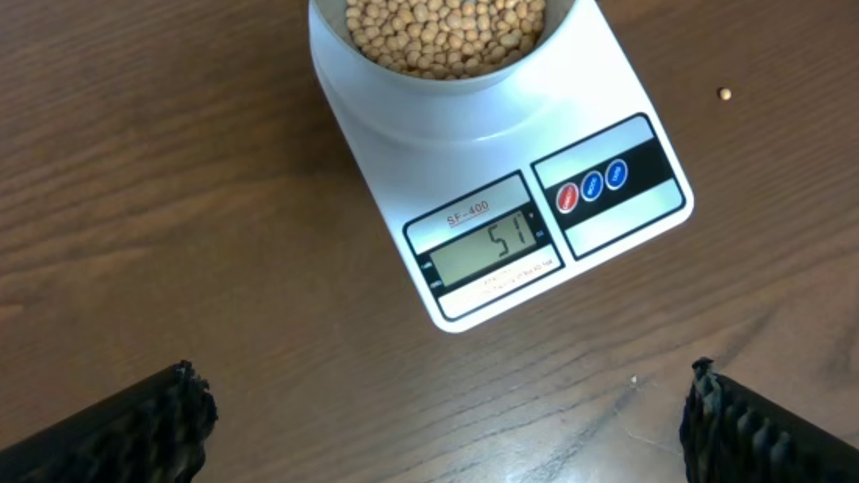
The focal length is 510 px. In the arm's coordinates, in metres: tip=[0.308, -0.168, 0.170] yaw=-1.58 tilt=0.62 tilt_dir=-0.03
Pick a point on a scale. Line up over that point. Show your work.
Scale: pixel (415, 161)
Spot straight below the gripper: (445, 340)
Gap right in the picture ≈ -0.017 m
Gap up in the picture ≈ 0.090 m
Picture right, in the arm's axes = (cos(yaw), sin(yaw)) = (cos(-1.58), sin(-1.58)) = (-0.009, -1.000)
Picture up, in the arm's axes = (-sin(yaw), cos(yaw)) = (1.000, -0.009)
Move = gap right × picture right + gap up × picture up = -0.017 × (-0.009, -1.000) + 0.090 × (1.000, -0.009) = (0.090, 0.016) m
Goal = tip + move = (0.308, -0.168) + (0.090, 0.016) = (0.398, -0.152) m
Length of the move = √(0.090² + 0.016²) = 0.091 m
Lined up already (within 0.02 m)? 0.091 ≥ 0.02, so no
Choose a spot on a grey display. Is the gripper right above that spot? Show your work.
Grey display: pixel (485, 239)
Spot straight below the gripper: (445, 340)
Gap right in the picture ≈ 0.020 m
Gap up in the picture ≈ 0.051 m
Picture right, in the arm's axes = (cos(yaw), sin(yaw)) = (cos(-1.58), sin(-1.58)) = (-0.009, -1.000)
Picture up, in the arm's axes = (-sin(yaw), cos(yaw)) = (1.000, -0.009)
Move = gap right × picture right + gap up × picture up = 0.020 × (-0.009, -1.000) + 0.051 × (1.000, -0.009) = (0.051, -0.020) m
Goal = tip + move = (0.308, -0.168) + (0.051, -0.020) = (0.359, -0.188) m
Length of the move = √(0.051² + (-0.020)²) = 0.055 m
Lined up (within 0.02 m)? 0.055 ≥ 0.02, so no
